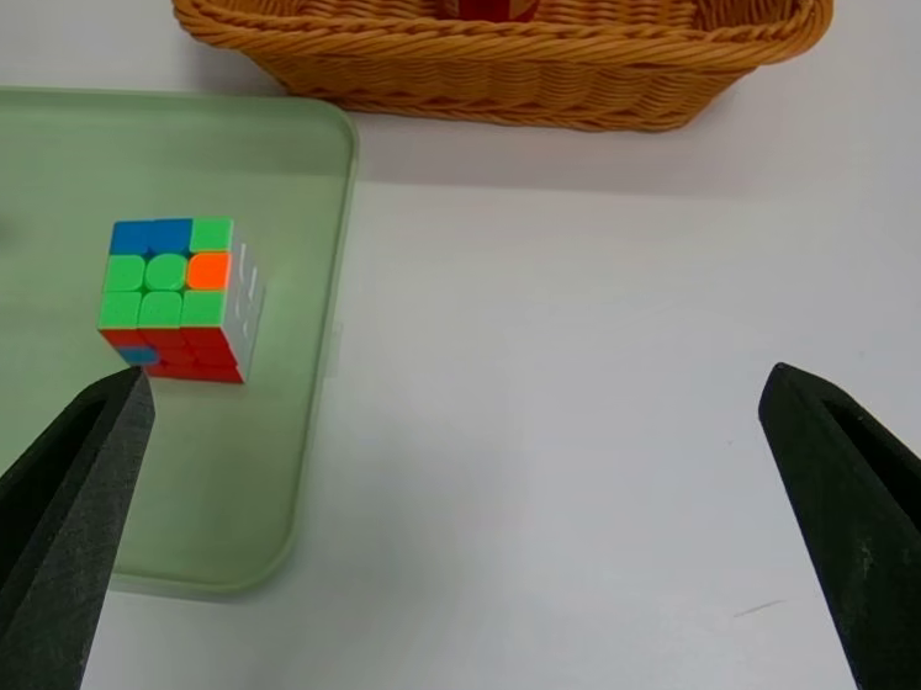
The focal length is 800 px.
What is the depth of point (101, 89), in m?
0.467
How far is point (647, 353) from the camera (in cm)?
38.2
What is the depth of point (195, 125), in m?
0.451
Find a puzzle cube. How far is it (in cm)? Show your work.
Position in the image: (184, 288)
Opposite edges: (173, 378), (189, 218)
Size in pixels = √((189 − 173)² + (378 − 218)²) = 161 px
Actual size ≈ 7.5 cm
Distance = focal length × actual size ÷ size in pixels = 800 × 7.5 ÷ 161 = 37.3 cm
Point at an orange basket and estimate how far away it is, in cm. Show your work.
Position in the image: (639, 46)
Opposite edges: (245, 53), (799, 53)
Size in pixels = 799 − 245 = 554 px
Actual size ≈ 24.9 cm
Distance = focal length × actual size ÷ size in pixels = 800 × 24.9 ÷ 554 = 36.0 cm
